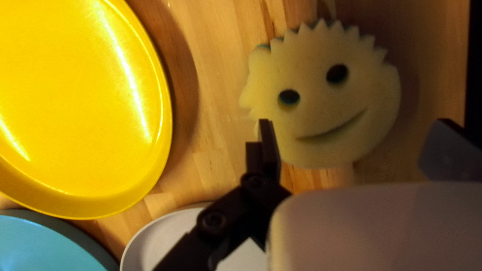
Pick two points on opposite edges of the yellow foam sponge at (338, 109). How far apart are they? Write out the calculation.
Actual size ≈ 9.8 cm
Endpoints: (282, 38), (370, 150)
Apparent size = √((370 − 282)² + (150 − 38)²) = 142 px
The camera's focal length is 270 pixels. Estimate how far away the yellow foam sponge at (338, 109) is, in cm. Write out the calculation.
Distance from the camera = focal length × actual size ÷ apparent size = 270 × 9.8 ÷ 142 = 18.6 cm
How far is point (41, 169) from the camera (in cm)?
28.4
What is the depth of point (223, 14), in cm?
20.0
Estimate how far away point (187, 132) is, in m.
0.243
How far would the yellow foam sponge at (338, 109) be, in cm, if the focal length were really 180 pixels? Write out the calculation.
Distance from the camera = focal length × actual size ÷ apparent size = 180 × 9.8 ÷ 142 = 12.4 cm
